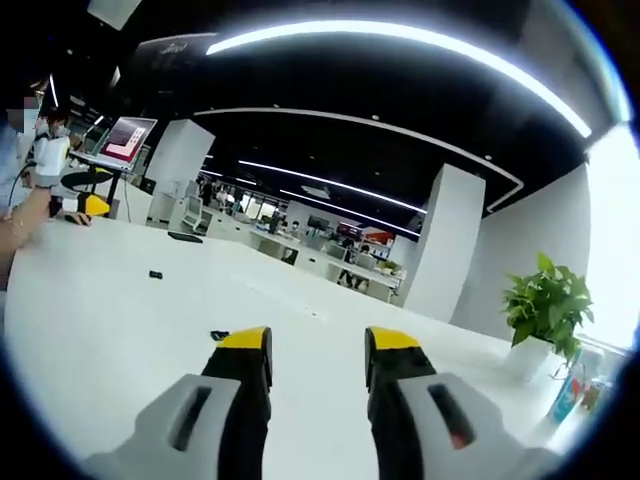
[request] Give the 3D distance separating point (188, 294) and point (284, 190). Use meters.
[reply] 4.800 m
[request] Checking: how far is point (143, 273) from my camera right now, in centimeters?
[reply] 31.3 cm
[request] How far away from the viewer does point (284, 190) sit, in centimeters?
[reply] 494.7 cm
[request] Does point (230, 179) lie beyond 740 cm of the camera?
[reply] no
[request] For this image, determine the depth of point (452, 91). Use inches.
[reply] 67.2 in
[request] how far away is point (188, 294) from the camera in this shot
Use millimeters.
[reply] 346 mm
